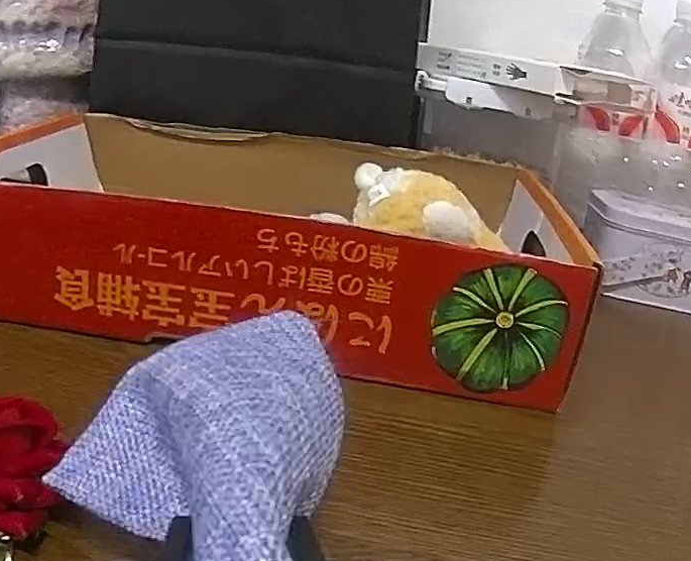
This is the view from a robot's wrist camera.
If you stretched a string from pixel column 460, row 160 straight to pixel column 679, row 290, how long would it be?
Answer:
roughly 0.184 m
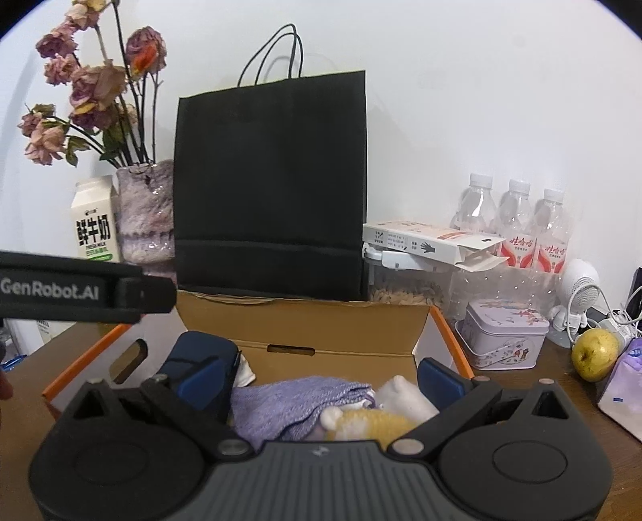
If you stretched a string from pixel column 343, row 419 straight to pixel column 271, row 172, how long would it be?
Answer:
roughly 0.273 m
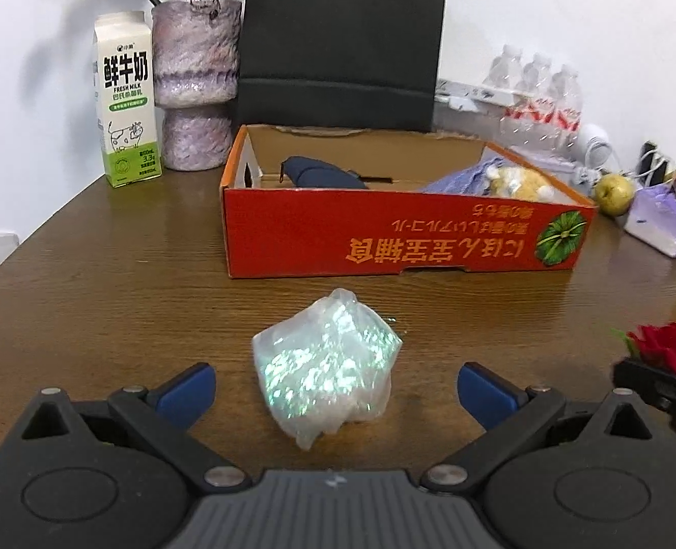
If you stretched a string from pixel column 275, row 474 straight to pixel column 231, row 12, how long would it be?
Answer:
roughly 0.518 m
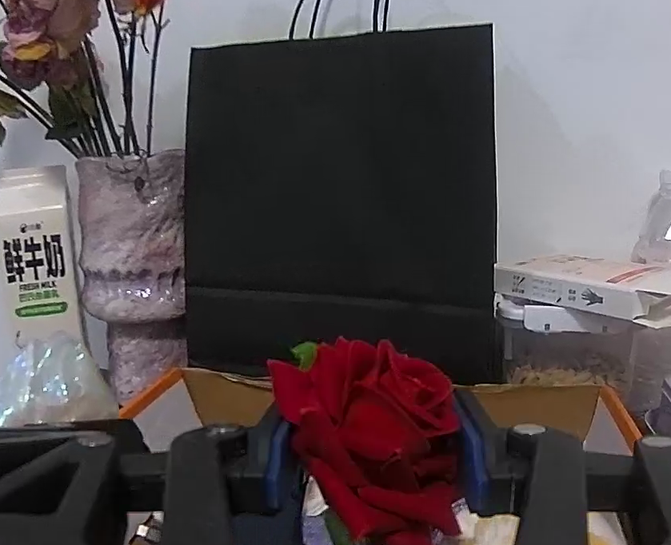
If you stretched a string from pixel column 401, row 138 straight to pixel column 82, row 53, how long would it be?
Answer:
roughly 0.269 m
